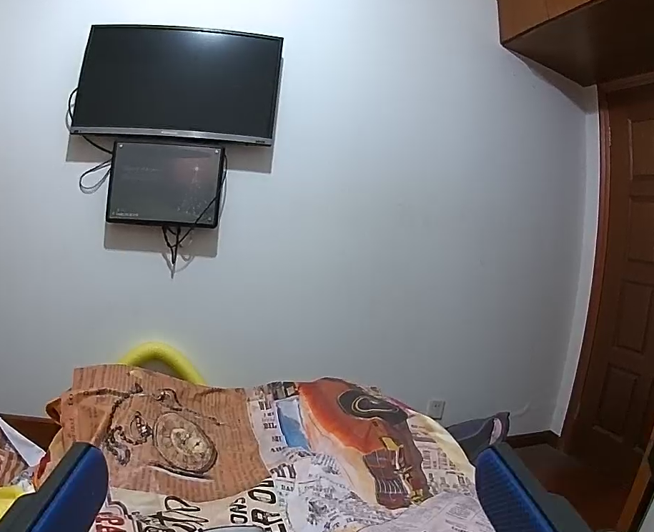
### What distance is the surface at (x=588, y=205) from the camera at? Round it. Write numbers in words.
Two hundred five centimetres.

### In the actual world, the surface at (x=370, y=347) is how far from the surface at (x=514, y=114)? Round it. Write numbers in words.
One hundred thirty centimetres.

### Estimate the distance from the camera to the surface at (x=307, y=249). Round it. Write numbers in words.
One hundred sixty-four centimetres.

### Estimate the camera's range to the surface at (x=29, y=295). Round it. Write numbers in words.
One hundred thirty-three centimetres.

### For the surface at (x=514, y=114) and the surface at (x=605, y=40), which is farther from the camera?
The surface at (x=514, y=114).

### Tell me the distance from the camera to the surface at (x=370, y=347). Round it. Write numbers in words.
One hundred seventy-four centimetres.

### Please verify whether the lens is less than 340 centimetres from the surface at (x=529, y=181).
Yes.

